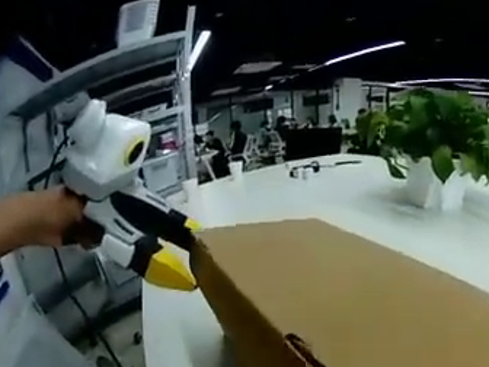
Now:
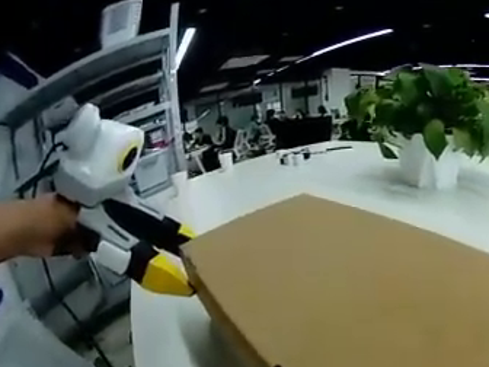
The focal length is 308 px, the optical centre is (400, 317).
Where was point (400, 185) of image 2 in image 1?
[407, 206]
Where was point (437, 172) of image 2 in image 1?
[443, 194]
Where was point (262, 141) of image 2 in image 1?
[272, 148]
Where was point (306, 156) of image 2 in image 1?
[315, 169]
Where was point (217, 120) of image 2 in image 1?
[229, 124]
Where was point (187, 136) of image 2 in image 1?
[197, 138]
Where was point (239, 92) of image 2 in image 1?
[250, 97]
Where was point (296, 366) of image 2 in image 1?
moved
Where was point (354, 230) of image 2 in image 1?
[362, 264]
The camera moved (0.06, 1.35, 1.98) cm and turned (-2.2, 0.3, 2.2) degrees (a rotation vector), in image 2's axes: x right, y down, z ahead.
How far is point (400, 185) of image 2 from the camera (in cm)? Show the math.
In image 1: (407, 206)
Lens distortion: too large to triangulate
Estimated depth ≈ 65.9 cm
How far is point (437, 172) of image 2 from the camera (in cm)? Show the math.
In image 1: (443, 194)
Lens distortion: too large to triangulate
Estimated depth ≈ 62.0 cm
